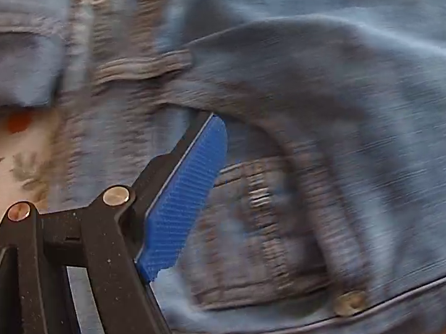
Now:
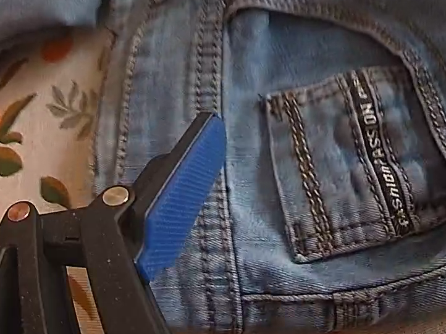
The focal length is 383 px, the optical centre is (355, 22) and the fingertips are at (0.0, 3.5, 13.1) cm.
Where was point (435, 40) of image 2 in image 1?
[319, 136]
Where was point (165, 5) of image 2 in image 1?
[103, 95]
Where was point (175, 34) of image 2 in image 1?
[109, 121]
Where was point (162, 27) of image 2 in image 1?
[99, 114]
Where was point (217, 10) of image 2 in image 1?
[144, 103]
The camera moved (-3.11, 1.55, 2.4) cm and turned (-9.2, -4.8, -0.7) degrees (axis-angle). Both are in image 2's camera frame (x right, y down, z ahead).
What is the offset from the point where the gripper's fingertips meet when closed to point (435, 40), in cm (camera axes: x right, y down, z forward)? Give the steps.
Same point in image 1: (319, 136)
Lens distortion: small
Without the rotation = (319, 136) rotated by (9.2, 4.8, 0.7) degrees = (351, 71)
Shift in x = 351 − 435 = -84 px
Pixels from centre = 351 − 355 = -4 px
Depth = (focal length × move right − pixels from centre × move ahead) / shift = (383 × (-3.11) − (-4) × 2.4) / (-84) = (-1191.13 − (-9.6)) / (-84) = -1181.53 / (-84) = 14.1 cm
Right of the camera = (x − centre x) × depth / focal length = (435 − 355) × 14.1 / 383 = 2.9 cm
Down from the camera = (y − centre y) × depth / focal length = (40 − 22) × 14.1 / 383 = 0.7 cm
Offset = (right, down, depth) − fingertips = (2.9, 0.7, 14.1) − (0.0, 3.5, 13.1) = (2.9, -2.8, 1.0) cm
Is that point where the fingertips would close? no
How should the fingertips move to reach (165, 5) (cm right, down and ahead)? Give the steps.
Same point in image 1: (103, 95)
Lens distortion: too large to triangulate
Depth by eye ≈ 14.6 cm
Right of the camera ≈ -8.0 cm
Down from the camera ≈ -0.7 cm
Offset = (right, down, depth) − fingertips = (-8.0, -0.7, 14.6) − (0.0, 3.5, 13.1) = (-8.0, -4.2, 1.5) cm
Is that point where the fingertips would close? no
